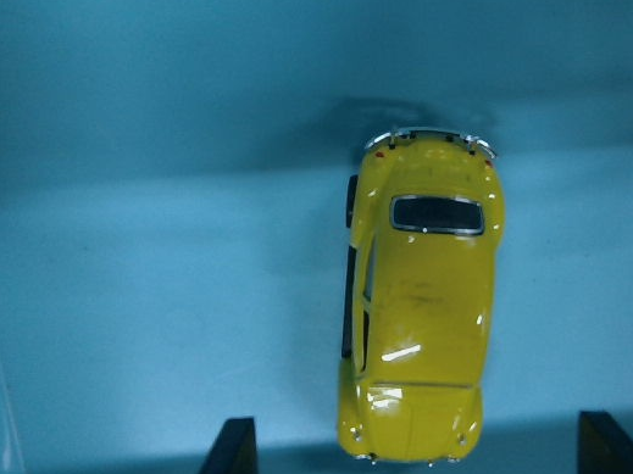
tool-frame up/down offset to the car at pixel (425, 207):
Up 6.5 cm
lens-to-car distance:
15.0 cm
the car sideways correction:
Right 0.2 cm
